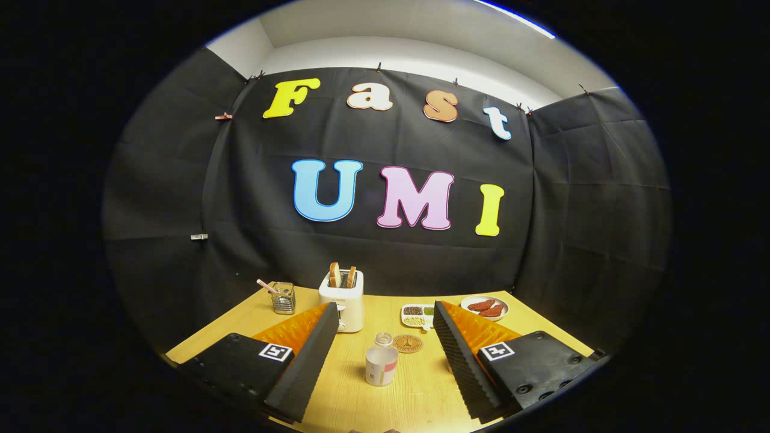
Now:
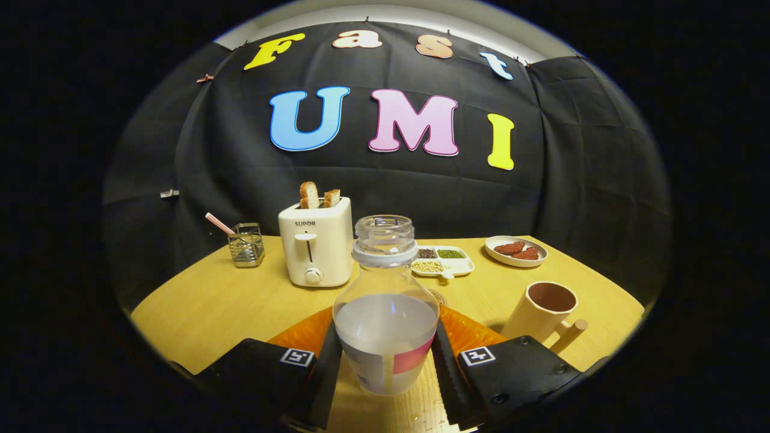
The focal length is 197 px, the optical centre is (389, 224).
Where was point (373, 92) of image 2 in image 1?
[382, 170]
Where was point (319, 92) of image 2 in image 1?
[336, 165]
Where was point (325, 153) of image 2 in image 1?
[340, 225]
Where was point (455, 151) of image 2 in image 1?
[447, 225]
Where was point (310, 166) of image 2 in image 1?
[329, 234]
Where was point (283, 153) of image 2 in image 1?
[306, 221]
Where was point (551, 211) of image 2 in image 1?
[531, 267]
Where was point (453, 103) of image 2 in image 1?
[451, 178]
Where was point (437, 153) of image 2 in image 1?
[432, 228]
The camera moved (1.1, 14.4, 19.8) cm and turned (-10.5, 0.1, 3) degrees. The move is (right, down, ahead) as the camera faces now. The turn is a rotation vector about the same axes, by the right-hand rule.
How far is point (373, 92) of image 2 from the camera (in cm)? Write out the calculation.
Same point in image 1: (382, 170)
Lens distortion: too large to triangulate
Depth by eye: about 57.5 cm
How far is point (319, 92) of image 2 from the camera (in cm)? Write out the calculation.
Same point in image 1: (336, 165)
Lens distortion: too large to triangulate
Depth by eye: about 54.0 cm
